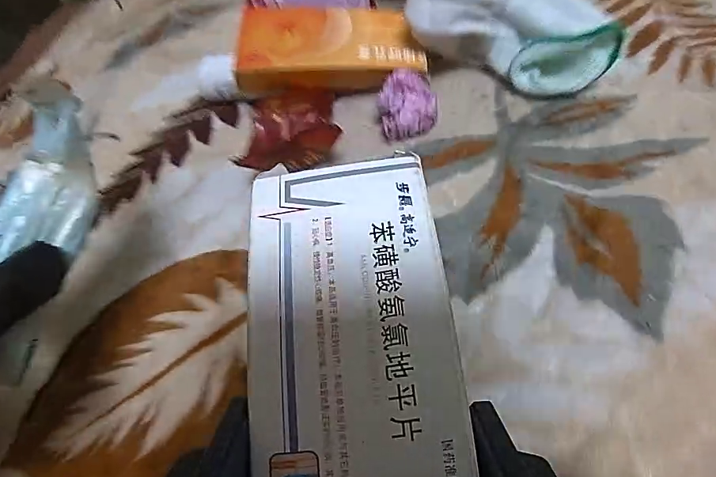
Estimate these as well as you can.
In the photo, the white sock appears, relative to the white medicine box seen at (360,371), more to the right.
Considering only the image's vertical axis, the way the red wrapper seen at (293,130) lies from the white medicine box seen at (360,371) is up.
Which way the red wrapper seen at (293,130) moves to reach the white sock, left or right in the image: right.
